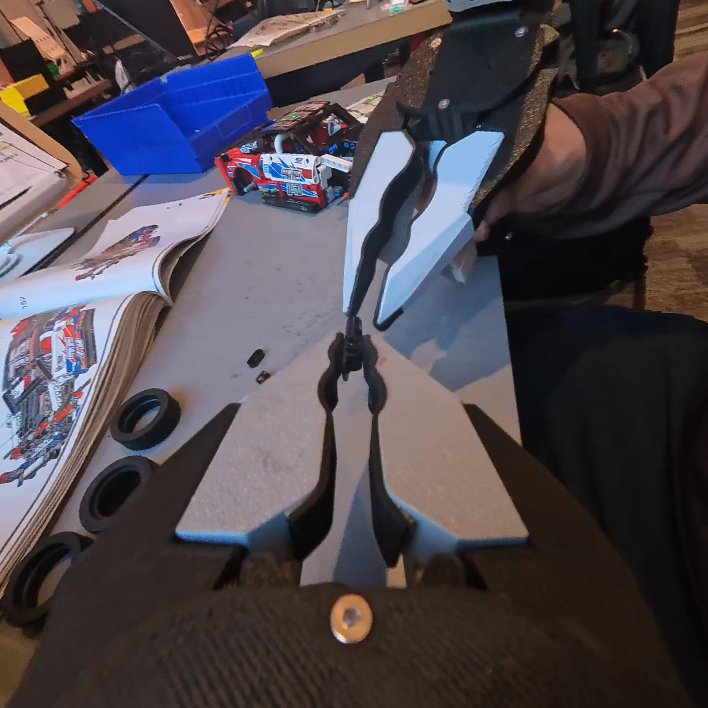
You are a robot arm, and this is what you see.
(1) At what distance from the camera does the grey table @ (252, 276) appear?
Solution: 13.6 inches
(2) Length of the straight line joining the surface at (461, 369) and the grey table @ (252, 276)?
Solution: 8.9 inches
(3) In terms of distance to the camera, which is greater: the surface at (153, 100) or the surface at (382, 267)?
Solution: The surface at (153, 100)
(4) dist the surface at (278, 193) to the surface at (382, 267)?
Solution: 8.2 inches
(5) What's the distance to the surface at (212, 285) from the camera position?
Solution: 13.9 inches
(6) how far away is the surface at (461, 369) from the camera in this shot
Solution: 8.4 inches
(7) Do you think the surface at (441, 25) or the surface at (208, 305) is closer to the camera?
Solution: The surface at (208, 305)
